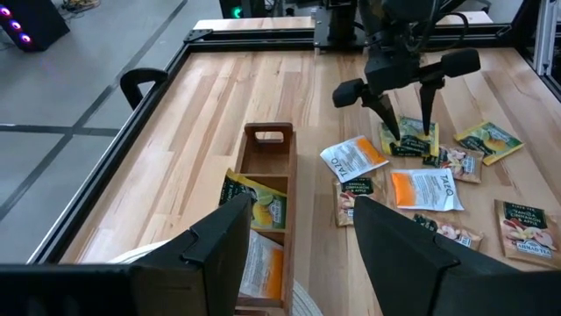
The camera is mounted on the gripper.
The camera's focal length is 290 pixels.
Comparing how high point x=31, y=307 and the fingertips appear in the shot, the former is lower.
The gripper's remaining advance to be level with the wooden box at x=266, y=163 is 30.8 cm.
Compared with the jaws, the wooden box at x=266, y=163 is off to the left.
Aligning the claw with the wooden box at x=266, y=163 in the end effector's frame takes 3.6 cm to the left and 9.7 cm down.
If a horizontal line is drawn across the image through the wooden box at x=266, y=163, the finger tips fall below it.
